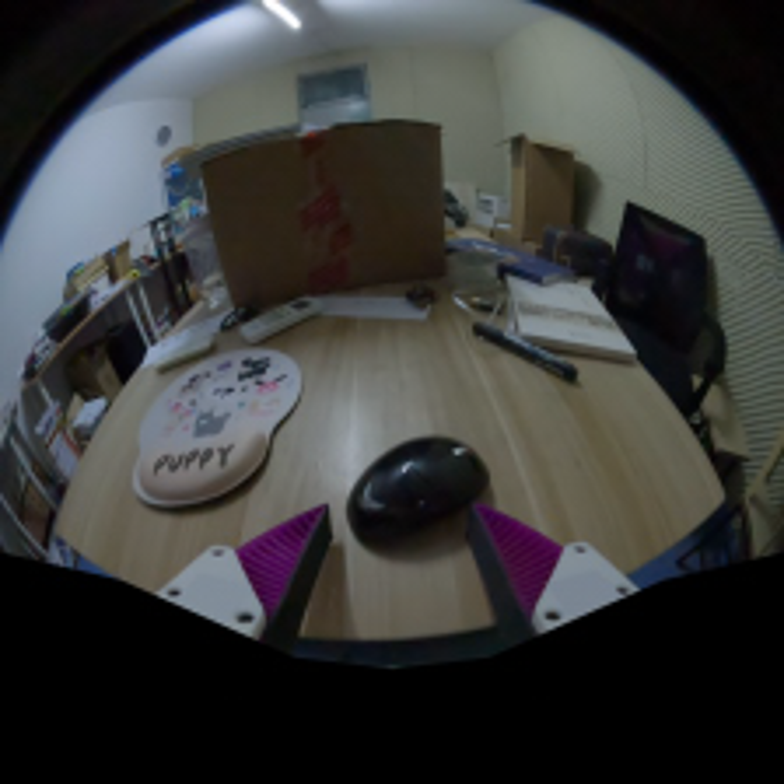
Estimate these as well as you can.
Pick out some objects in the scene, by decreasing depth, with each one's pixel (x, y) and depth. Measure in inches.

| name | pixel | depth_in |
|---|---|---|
| cardboard box | [540, 169] | 56.7 |
| blue book | [523, 264] | 21.4 |
| white remote control | [299, 309] | 17.9 |
| cardboard box | [355, 204] | 17.5 |
| white notebook | [568, 316] | 15.1 |
| black pen | [509, 341] | 13.7 |
| black computer mouse | [421, 481] | 7.1 |

